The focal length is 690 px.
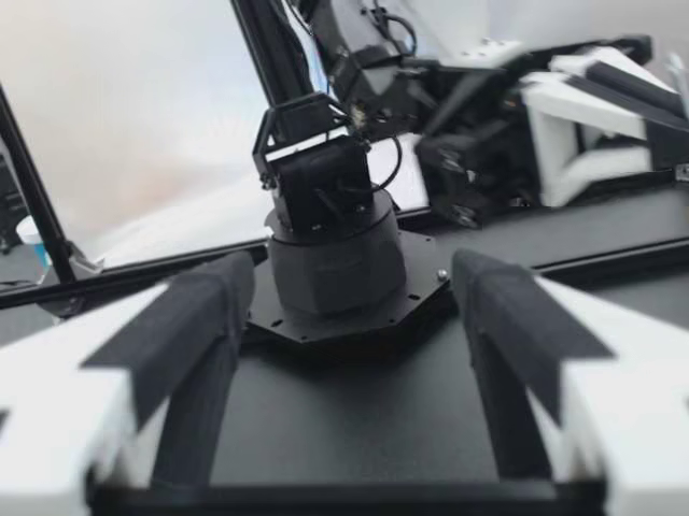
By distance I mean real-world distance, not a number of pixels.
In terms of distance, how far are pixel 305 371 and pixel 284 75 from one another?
0.252 metres

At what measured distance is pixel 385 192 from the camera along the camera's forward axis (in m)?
0.679

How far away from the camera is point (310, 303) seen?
0.636m

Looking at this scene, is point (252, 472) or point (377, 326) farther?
point (377, 326)

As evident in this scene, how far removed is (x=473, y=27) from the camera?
0.788m

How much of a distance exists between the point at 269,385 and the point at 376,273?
14.2 centimetres

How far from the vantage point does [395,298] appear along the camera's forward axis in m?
0.645

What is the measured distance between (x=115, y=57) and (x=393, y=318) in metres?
0.419

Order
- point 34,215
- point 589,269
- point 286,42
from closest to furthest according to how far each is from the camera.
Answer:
point 286,42 → point 589,269 → point 34,215

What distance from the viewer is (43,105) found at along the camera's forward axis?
73.6 centimetres

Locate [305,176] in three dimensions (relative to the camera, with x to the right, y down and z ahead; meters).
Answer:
(-0.031, -0.079, 0.591)

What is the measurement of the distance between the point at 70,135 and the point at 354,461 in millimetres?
501

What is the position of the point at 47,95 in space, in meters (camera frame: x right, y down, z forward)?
(-0.315, -0.186, 0.735)

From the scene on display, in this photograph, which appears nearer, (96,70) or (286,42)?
(286,42)

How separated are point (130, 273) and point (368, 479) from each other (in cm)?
45.5

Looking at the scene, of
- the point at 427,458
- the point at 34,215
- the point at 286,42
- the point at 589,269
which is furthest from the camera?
the point at 34,215

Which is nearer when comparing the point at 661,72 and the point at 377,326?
the point at 377,326

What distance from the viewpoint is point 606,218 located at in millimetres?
768

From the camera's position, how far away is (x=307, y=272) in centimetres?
62.1

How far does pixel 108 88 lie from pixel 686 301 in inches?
24.54

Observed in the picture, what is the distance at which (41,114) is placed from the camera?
739 millimetres

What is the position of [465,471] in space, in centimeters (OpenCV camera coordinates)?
(8.5, 13.9, 46.6)

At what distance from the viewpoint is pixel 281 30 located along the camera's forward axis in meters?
0.546
